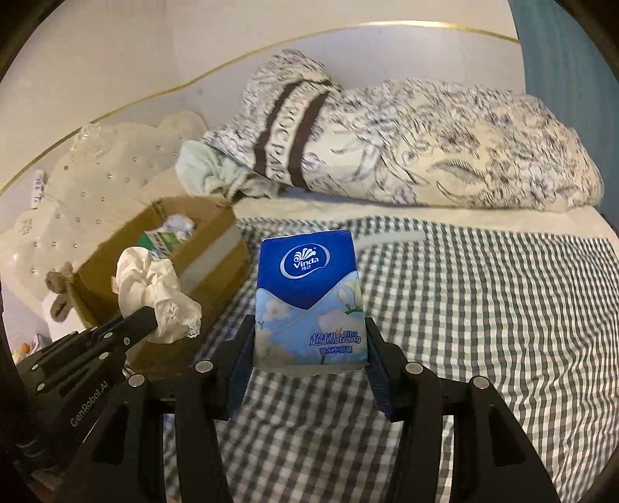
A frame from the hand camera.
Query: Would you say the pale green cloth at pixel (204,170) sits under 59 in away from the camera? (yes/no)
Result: Yes
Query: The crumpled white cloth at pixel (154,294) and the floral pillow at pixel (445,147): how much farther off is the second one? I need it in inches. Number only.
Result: 9.8
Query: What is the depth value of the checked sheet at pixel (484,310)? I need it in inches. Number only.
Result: 10.1
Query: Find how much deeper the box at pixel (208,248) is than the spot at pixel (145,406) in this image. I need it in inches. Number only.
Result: 10.2
